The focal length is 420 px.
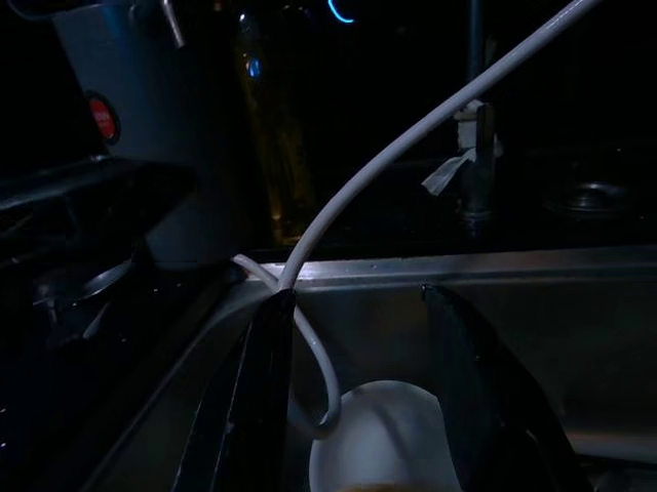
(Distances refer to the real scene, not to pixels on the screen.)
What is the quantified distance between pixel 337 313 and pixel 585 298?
0.722 ft

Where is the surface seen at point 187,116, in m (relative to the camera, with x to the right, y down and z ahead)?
(-0.121, -0.104, 0.359)

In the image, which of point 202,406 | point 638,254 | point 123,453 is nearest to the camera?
point 202,406

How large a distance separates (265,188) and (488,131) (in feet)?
0.702

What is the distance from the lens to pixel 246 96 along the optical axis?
0.372 m

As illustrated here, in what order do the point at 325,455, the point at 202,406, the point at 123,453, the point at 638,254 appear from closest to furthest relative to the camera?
the point at 202,406 → the point at 123,453 → the point at 638,254 → the point at 325,455

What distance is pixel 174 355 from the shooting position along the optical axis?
330mm

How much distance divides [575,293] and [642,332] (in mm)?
65

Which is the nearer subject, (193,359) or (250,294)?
(193,359)

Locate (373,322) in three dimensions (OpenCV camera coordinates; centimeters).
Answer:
(4.6, 8.5, 40.1)

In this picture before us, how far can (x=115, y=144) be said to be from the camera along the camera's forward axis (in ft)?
1.196

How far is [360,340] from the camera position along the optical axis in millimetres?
409

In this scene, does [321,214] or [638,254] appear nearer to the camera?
[321,214]

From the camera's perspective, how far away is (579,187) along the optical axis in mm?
391

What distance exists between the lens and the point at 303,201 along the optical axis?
41.9 centimetres

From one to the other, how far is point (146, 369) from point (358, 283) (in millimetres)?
196

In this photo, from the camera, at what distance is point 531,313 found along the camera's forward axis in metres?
0.363

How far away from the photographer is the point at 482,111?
331 mm

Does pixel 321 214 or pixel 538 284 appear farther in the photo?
pixel 538 284

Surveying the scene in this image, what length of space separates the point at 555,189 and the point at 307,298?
0.266 metres

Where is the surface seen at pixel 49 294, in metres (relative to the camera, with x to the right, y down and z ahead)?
(-0.267, 0.058, 0.396)

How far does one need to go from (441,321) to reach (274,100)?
1.049 ft

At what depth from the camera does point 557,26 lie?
241 millimetres
